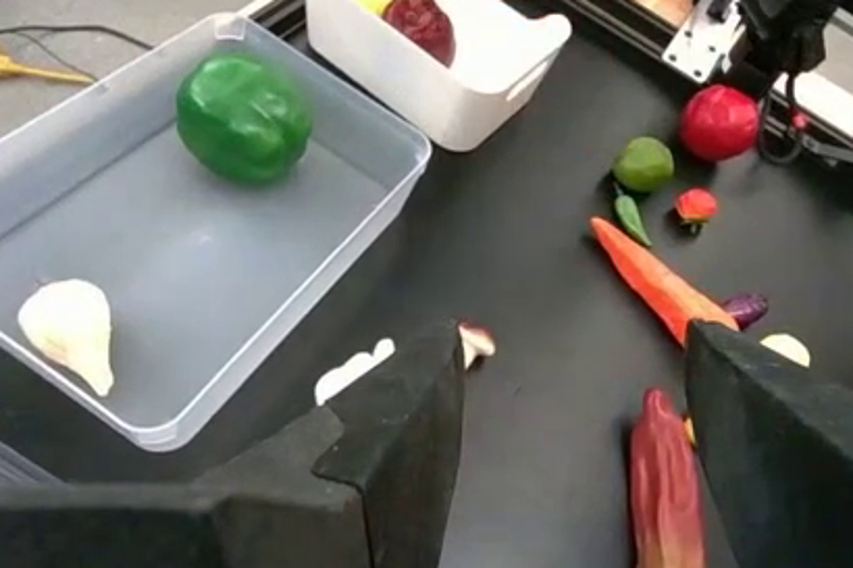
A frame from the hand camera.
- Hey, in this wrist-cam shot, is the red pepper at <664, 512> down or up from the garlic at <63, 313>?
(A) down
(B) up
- A
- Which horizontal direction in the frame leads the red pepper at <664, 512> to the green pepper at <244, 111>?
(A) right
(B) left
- B
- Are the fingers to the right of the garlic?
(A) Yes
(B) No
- A
